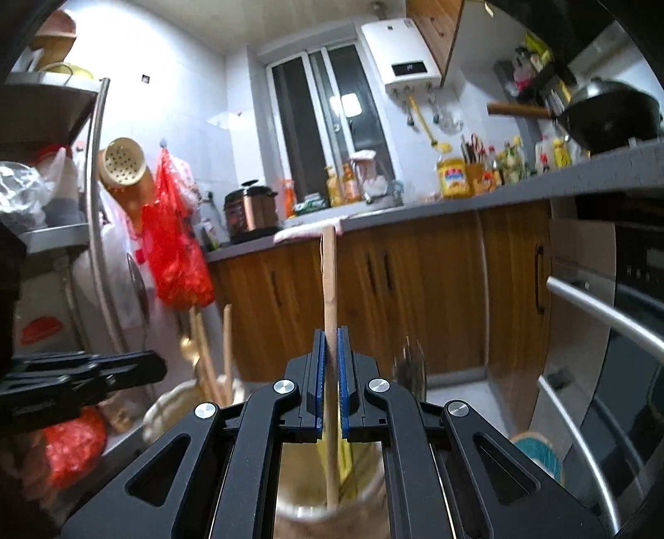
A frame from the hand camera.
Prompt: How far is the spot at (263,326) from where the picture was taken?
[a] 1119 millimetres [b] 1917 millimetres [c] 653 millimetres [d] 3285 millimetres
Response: a

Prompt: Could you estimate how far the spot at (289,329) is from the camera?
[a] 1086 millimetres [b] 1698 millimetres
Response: a

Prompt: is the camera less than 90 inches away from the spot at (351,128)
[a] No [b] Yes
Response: b

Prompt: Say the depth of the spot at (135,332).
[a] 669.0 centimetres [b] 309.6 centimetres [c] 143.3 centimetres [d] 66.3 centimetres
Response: d

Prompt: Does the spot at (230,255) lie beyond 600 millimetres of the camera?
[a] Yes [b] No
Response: a

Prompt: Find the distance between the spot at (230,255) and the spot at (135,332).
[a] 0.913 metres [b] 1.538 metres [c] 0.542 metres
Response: c

